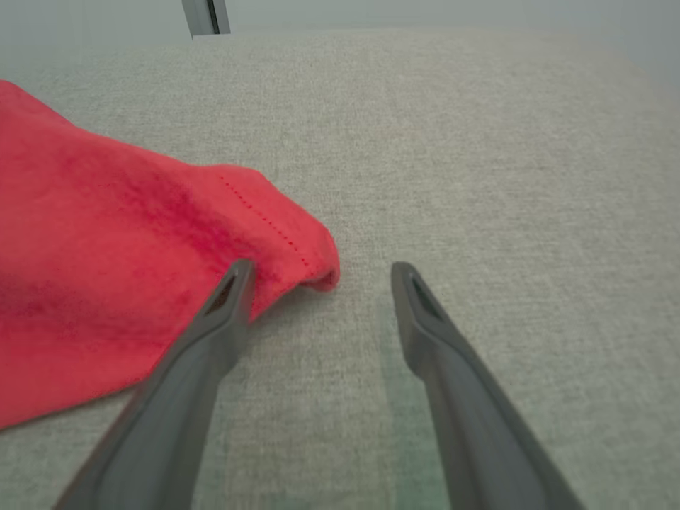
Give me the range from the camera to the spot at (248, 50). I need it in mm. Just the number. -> 245
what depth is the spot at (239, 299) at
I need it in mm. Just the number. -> 87
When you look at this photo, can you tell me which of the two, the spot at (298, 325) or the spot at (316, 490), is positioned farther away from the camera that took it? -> spot at (298, 325)
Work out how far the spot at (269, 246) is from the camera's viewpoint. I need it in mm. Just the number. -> 110
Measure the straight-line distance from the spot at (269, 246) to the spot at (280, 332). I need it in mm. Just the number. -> 28
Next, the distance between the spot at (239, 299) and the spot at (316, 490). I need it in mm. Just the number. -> 53
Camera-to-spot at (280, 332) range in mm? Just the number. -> 110
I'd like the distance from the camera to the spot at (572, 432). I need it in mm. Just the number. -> 96
